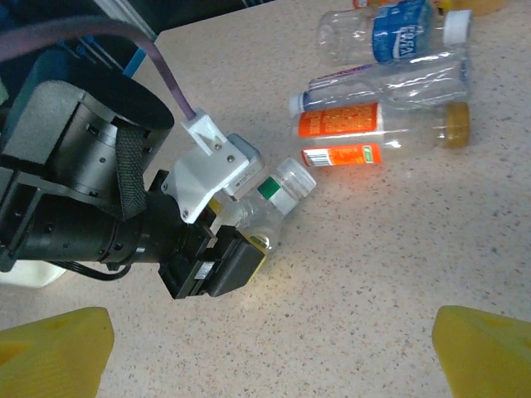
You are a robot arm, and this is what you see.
Suppose a sheet of paper hides the photo's right half. Would most of the orange label at pixel (x=353, y=120) be hidden? yes
Which side of the image has the orange label at pixel (x=353, y=120) in it, right or left? right
Ranked by vertical place in the image, with rank 1 nearest the top edge, which of the green label at pixel (x=269, y=188) or the orange label at pixel (x=353, y=120) has the higher-numbered rank? the green label
Which side of centre would the blue label at pixel (x=390, y=33) appear on in a copy of this photo wrongly mirrored left-to-right twice, right or left? right
